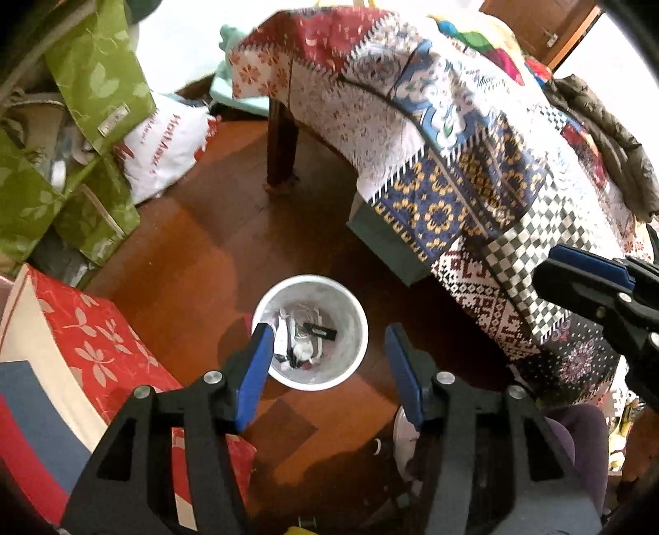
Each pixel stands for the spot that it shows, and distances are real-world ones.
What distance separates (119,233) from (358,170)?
60.7cm

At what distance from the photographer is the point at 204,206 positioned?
606 mm

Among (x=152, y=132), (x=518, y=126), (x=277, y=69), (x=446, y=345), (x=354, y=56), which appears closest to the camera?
(x=354, y=56)

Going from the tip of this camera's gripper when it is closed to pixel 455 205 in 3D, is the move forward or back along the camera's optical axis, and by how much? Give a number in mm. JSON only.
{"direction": "forward", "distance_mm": 155}

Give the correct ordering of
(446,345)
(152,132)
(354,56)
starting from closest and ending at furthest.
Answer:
(354,56)
(152,132)
(446,345)

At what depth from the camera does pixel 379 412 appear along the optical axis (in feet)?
1.753

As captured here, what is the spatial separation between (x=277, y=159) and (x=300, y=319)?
0.371 metres

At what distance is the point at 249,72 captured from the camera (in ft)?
1.040

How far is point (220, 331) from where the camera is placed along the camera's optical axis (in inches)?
20.67

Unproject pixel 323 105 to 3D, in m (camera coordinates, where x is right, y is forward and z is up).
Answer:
(-0.007, 0.303, 0.225)

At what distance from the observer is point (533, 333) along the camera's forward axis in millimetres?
282

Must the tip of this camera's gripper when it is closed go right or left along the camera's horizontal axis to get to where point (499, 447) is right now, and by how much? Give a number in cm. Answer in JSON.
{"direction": "right", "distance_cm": 5.2}

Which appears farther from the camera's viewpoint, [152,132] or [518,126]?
[152,132]

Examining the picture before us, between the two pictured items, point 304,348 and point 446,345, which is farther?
point 446,345

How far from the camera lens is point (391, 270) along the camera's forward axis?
65.3 centimetres

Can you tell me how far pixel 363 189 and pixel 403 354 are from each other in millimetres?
214

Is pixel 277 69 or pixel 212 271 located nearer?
pixel 277 69

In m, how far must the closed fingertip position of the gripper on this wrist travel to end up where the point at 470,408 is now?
0.084

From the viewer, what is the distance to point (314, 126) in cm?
34.2

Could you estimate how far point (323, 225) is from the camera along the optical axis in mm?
660

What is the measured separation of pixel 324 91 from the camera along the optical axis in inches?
11.22

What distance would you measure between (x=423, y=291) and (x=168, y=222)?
0.712 m

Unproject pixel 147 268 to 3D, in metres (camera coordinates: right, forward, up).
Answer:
(-0.461, 0.523, -0.006)

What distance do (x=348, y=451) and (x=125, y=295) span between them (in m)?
0.674

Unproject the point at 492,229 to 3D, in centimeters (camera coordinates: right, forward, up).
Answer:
(20.8, 27.2, 4.7)

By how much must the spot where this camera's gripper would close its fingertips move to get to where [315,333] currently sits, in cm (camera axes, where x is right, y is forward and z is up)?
(-2.9, 39.5, -10.7)

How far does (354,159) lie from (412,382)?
0.301 metres
